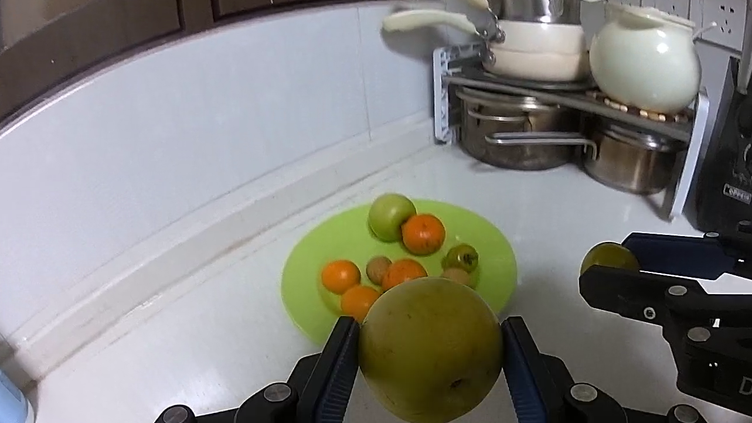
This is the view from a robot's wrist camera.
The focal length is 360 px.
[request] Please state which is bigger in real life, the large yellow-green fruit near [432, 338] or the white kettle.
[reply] white kettle
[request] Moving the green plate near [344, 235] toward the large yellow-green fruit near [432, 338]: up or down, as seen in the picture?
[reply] down
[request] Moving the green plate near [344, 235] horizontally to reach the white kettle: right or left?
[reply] right
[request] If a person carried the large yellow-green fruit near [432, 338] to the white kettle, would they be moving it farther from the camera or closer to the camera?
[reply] farther
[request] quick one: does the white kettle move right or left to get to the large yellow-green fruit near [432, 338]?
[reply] left
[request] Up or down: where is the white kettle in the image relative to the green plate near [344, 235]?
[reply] up
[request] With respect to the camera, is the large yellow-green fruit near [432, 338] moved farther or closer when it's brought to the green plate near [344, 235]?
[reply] farther
